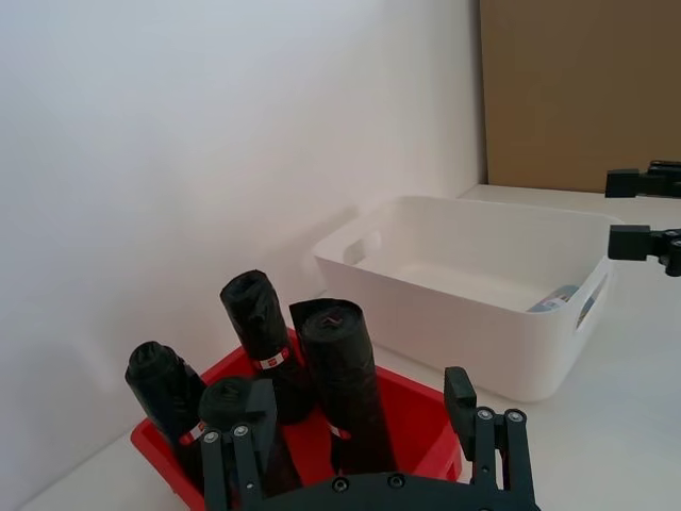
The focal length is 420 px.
The distance between the lens and the spot at pixel x=386, y=305 is 44.4 centimeters.
Relative to the camera, the spot at pixel x=590, y=76 sits at a depth of 67.3 centimeters.
The estimated depth of the spot at pixel x=623, y=320 from the camera is 45.6 centimeters.
The 3D distance between the spot at pixel x=615, y=35 and the spot at pixel x=664, y=429 comes to 57.3 centimeters.
